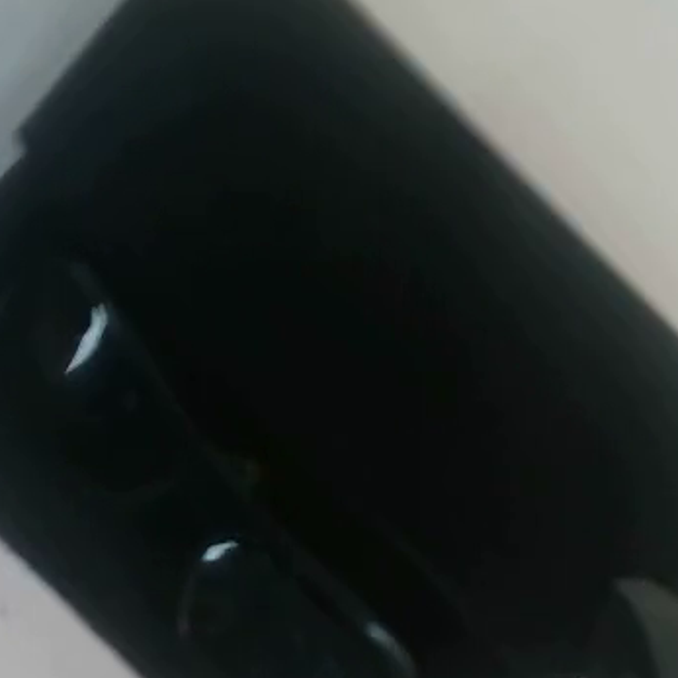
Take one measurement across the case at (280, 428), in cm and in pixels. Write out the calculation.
Physical size: about 13.1 cm
Edges: (86, 619), (527, 186)
Apparent size = sqrt((527 - 86)^2 + (619 - 186)^2) = 618 px
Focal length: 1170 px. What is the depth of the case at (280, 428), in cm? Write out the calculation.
Depth = focal length * physical size / apparent size = 1170 * 13.1 / 618 = 24.8 cm
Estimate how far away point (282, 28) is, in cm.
24.5
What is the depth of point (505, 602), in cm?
25.1
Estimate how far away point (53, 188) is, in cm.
26.0
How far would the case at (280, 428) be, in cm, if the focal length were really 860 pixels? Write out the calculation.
Depth = focal length * physical size / apparent size = 860 * 13.1 / 618 = 18.2 cm
